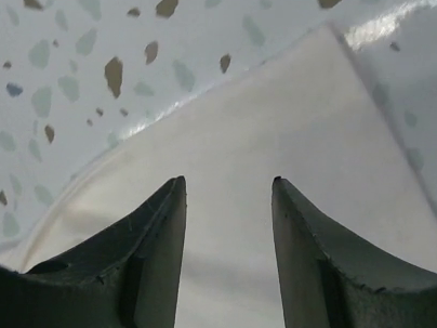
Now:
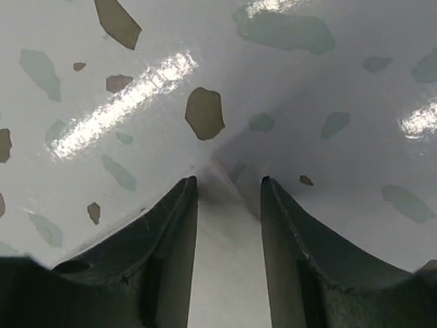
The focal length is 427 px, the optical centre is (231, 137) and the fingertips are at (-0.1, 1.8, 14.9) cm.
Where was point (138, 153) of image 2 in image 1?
[272, 16]
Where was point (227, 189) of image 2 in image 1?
[332, 50]
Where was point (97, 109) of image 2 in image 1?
out of view
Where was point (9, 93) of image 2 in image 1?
out of view
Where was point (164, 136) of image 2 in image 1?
[295, 4]
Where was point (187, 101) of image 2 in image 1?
out of view
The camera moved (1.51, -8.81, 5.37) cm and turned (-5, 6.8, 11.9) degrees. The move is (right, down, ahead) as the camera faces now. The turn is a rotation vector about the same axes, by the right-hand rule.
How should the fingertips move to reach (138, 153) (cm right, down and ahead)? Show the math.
In image 1: (272, 16)
Lens distortion: small
Without the rotation = (272, 16) rotated by (5, -6.8, -11.9) degrees = (191, -26)
Shift in y = -26 - 153 = -179 px
Pixels from centre = -26 - 137 = -163 px
Depth = (focal length * move down - pixels from centre * move ahead) / shift = (427 * (-8.81) - (-163) * 5.37) / (-179) = (-3761.87 - (-875.31)) / (-179) = -2886.56 / (-179) = 16.1 cm
Right of the camera = (x - centre x) * depth / focal length = (138 - 231) * 16.1 / 427 = -3.5 cm
Down from the camera = (y - centre y) * depth / focal length = (153 - 137) * 16.1 / 427 = 0.6 cm
Offset = (right, down, depth) - fingertips = (-3.5, 0.6, 16.1) - (-0.1, 1.8, 14.9) = (-3.4, -1.2, 1.2) cm
Is that point where the fingertips would close? no
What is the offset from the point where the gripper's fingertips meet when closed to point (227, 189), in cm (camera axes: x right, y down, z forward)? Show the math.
In image 1: (332, 50)
Lens distortion: small
Without the rotation = (332, 50) rotated by (5, -6.8, -11.9) degrees = (258, -1)
Shift in y = -1 - 189 = -190 px
Pixels from centre = -1 - 137 = -138 px
Depth = (focal length * move down - pixels from centre * move ahead) / shift = (427 * (-8.81) - (-138) * 5.37) / (-190) = (-3761.87 - (-741.06)) / (-190) = -3020.81 / (-190) = 15.9 cm
Right of the camera = (x - centre x) * depth / focal length = (227 - 231) * 15.9 / 427 = -0.1 cm
Down from the camera = (y - centre y) * depth / focal length = (189 - 137) * 15.9 / 427 = 1.9 cm
Offset = (right, down, depth) - fingertips = (-0.1, 1.9, 15.9) - (-0.1, 1.8, 14.9) = (0.0, 0.1, 1.0) cm
Is that point where the fingertips would close? maybe
